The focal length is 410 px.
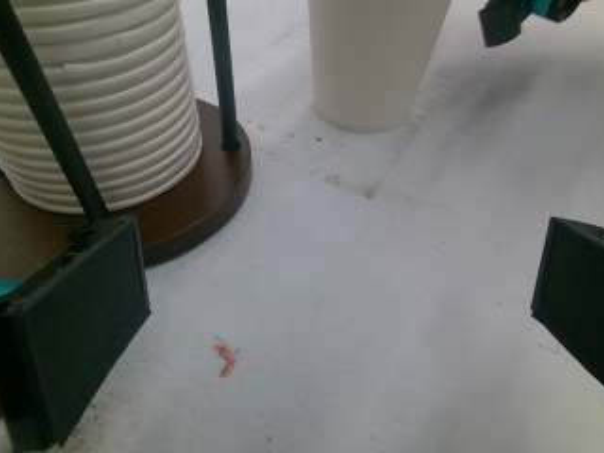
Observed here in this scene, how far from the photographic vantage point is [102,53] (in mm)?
114

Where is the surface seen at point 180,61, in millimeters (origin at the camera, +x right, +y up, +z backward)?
(-42, 57, -140)

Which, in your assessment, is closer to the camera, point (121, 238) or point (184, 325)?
point (121, 238)

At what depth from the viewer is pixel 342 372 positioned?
12.2cm

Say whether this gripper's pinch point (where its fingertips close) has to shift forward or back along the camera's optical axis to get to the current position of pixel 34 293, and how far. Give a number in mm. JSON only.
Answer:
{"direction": "back", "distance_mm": 56}

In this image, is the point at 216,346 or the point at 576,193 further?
the point at 576,193

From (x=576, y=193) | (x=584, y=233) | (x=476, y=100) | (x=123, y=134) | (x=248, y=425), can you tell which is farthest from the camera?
(x=476, y=100)

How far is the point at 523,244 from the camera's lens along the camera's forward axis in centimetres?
16.2

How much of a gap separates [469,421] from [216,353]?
0.248ft

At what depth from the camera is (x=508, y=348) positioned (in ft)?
0.428

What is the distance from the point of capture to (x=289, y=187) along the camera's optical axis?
17.8 cm

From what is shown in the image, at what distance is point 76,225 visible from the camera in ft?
0.475

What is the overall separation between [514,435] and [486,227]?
81 mm

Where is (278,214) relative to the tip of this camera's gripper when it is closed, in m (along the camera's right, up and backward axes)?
(-0.019, 0.012, -0.053)

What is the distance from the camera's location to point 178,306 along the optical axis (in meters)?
0.135

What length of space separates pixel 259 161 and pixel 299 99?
6.0 cm

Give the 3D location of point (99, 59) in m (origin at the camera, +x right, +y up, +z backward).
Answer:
(-0.057, 0.047, -0.114)

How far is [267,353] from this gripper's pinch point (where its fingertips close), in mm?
39

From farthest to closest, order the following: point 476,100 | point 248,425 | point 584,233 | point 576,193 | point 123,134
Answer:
point 476,100 > point 576,193 > point 123,134 > point 248,425 > point 584,233

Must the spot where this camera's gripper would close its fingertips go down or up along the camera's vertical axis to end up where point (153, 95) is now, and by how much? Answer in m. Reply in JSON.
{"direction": "up", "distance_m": 0.050}

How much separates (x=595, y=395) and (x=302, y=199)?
11.9 centimetres

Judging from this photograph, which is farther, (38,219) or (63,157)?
(38,219)

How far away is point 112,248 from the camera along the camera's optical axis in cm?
7.6

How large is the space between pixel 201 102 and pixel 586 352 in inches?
7.25

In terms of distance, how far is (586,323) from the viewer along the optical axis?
0.076 meters

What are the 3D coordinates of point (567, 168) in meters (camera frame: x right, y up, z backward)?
(0.129, 0.028, -0.198)

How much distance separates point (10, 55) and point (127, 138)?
4.5cm
